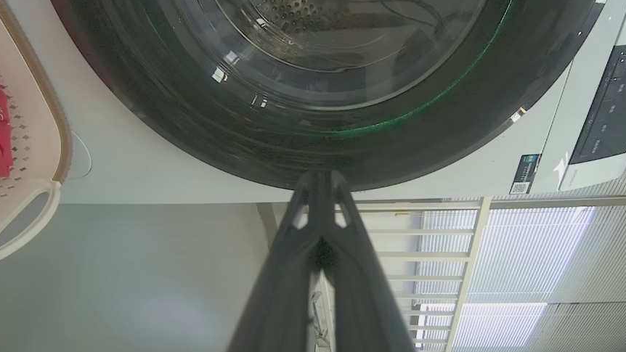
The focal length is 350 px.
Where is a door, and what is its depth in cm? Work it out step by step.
Location: (546, 14)
Edge pixels: (67, 30), (580, 30)
Apparent span = 580 − 67 = 513 px
Actual span ≈ 46.4 cm
Distance from the camera = focal length × actual span / apparent span = 350 × 46.4 / 513 = 31.7 cm
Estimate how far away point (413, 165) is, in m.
0.403
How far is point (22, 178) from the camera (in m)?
0.412
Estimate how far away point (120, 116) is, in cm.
40.7
